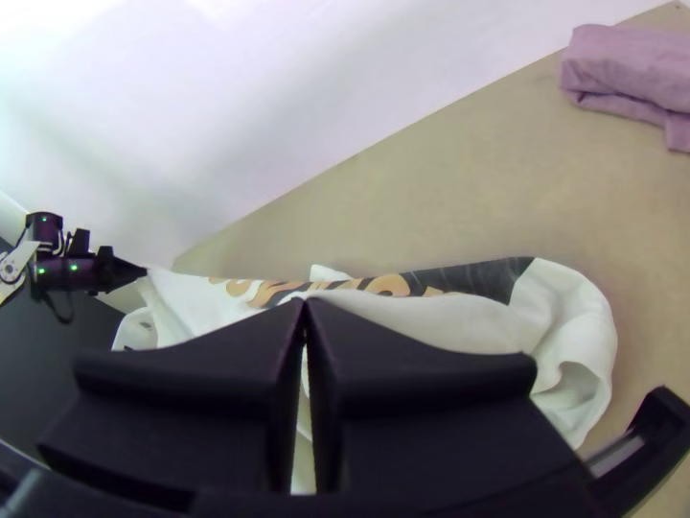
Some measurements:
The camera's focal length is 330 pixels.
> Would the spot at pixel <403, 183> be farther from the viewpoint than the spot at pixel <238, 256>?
No.
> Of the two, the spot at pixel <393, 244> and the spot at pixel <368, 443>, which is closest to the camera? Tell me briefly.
It looks like the spot at pixel <368, 443> is nearer.
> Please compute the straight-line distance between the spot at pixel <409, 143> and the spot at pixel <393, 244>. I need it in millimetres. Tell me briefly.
Approximately 150 millimeters.
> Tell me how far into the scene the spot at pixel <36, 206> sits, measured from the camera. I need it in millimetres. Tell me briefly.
It's about 734 millimeters away.
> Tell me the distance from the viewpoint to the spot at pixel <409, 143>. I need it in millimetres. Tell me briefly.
Roughly 411 millimeters.
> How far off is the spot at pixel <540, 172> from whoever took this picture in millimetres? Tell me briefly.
Close to 264 millimeters.
